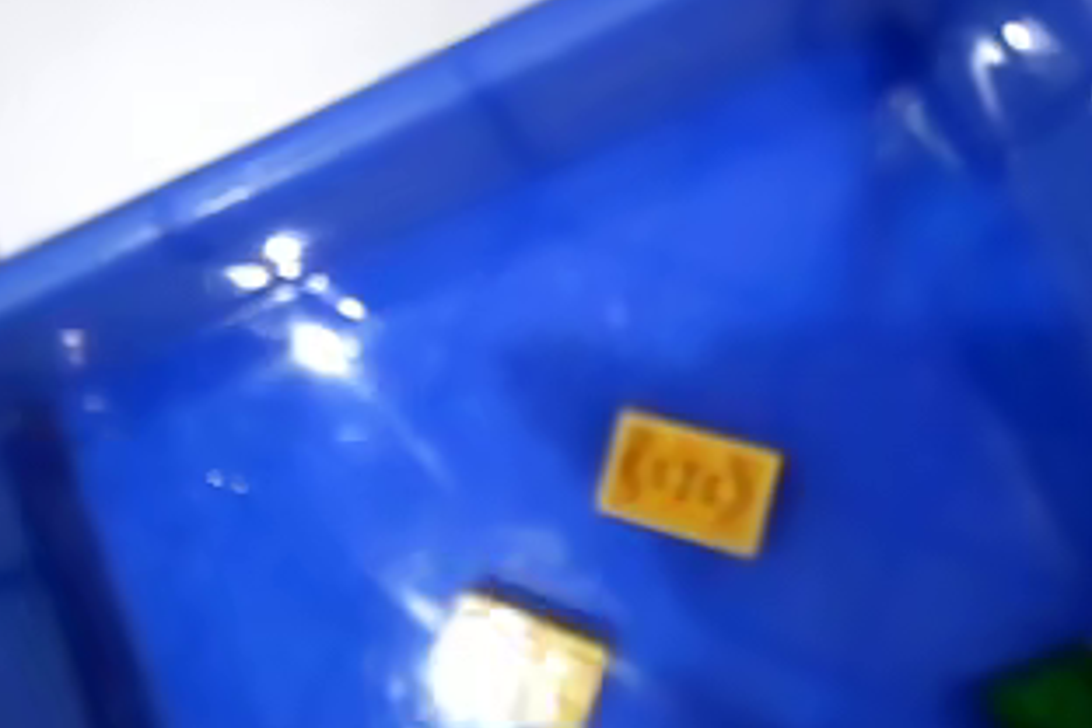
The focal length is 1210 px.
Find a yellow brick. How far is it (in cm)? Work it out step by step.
Pixel: (687, 481)
Endpoints: (605, 458), (770, 507)
Size in the image = sqrt((770 - 605)**2 + (507 - 458)**2) = 172 px
Real size ~ 2.8 cm
Distance = focal length * real size / size in the image = 1210 * 2.8 / 172 = 19.7 cm
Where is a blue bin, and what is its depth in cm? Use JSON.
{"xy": [904, 180], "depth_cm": 20.6}
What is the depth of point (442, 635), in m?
0.219
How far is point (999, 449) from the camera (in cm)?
20.0
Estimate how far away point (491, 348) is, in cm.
22.1
